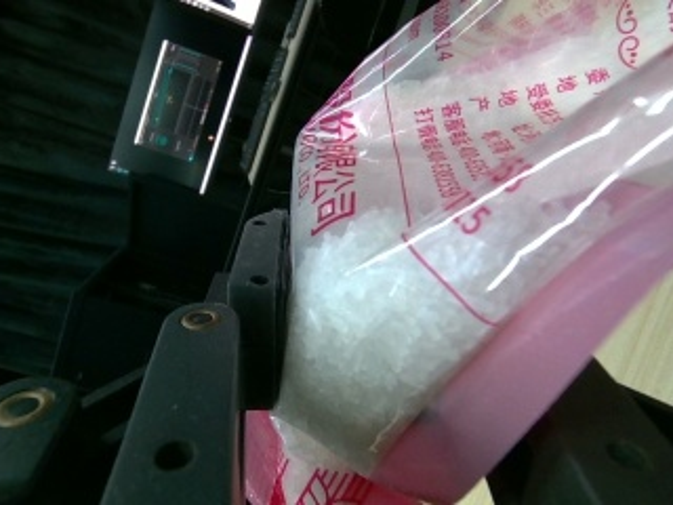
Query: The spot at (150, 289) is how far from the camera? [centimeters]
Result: Around 172.9cm.
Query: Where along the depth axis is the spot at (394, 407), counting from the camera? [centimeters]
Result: 7.1cm.
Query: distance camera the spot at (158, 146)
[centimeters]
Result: Estimated at 155.0cm.
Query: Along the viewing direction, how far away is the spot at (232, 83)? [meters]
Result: Approximately 1.555m.
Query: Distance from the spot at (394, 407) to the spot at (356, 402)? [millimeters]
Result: It's about 7mm.
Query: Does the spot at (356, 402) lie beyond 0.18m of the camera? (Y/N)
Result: N
